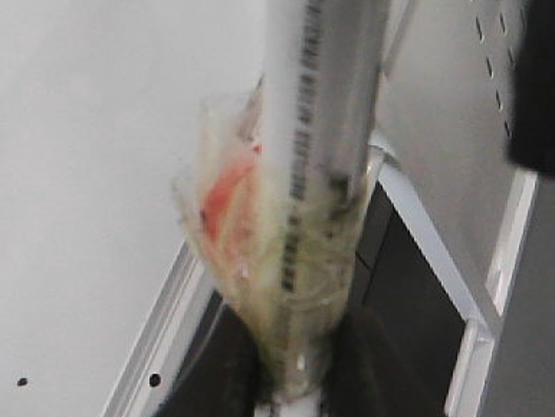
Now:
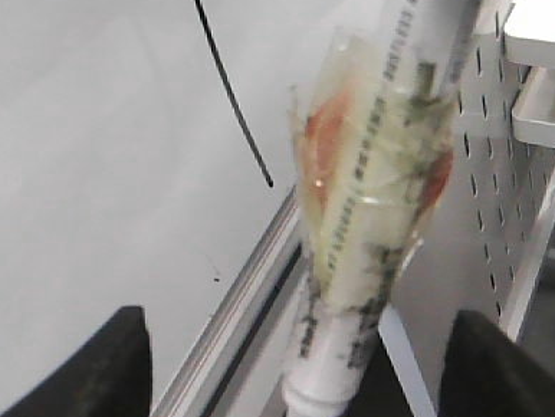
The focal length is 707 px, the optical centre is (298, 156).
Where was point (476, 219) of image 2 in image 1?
[484, 66]
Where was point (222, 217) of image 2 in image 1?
[188, 109]
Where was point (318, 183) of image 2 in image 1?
moved
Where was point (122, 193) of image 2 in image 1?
[53, 99]
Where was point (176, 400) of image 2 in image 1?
[170, 313]
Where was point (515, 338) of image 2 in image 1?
[534, 182]
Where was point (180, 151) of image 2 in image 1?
[119, 38]
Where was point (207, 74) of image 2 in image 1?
out of view
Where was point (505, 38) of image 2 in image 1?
out of view
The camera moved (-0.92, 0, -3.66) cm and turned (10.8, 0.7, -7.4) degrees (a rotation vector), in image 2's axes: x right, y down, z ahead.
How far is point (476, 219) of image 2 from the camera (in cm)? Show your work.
Match in image 1: (484, 66)
Lens distortion: small
With the camera's turn undone = (484, 66) rotated by (-10.8, -0.7, 7.4) degrees = (476, 224)
Disparity in y = 224 - 219 = 5 px, too small to triangulate
Estimated depth ≈ 52.6 cm
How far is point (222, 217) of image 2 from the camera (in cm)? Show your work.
Match in image 1: (188, 109)
Lens distortion: small
With the camera's turn undone = (188, 109) rotated by (-10.8, -0.7, 7.4) degrees = (177, 228)
Disparity in x = 177 - 222 = -45 px
Pixels from centre = 177 - 298 = -121 px
Depth = (focal length * move right - pixels from centre * move ahead) / disparity = (707 * (-0.92) - (-121) * (-3.66)) / (-45) = (-650.44 - 442.86) / (-45) = -1093.3 / (-45) = 24.3 cm
